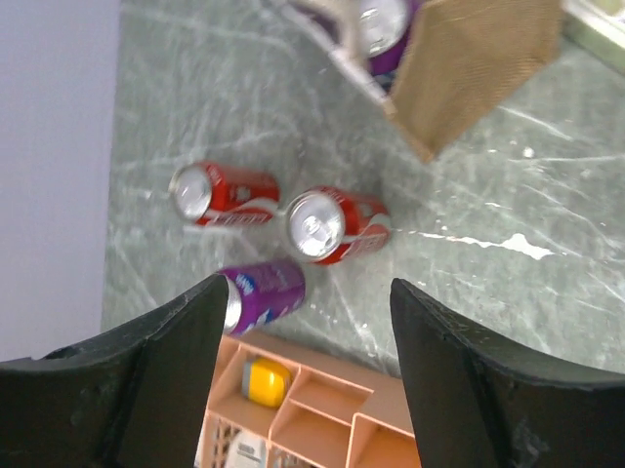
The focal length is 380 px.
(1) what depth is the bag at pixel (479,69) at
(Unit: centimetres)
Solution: That's 29.4 cm.
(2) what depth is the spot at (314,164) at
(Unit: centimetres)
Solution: That's 42.9 cm.
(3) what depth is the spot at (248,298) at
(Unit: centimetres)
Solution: That's 34.6 cm.
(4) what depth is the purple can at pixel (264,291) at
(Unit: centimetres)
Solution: That's 36.3 cm.
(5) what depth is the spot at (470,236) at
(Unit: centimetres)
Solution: That's 35.6 cm.
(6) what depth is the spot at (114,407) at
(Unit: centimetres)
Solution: That's 7.3 cm.
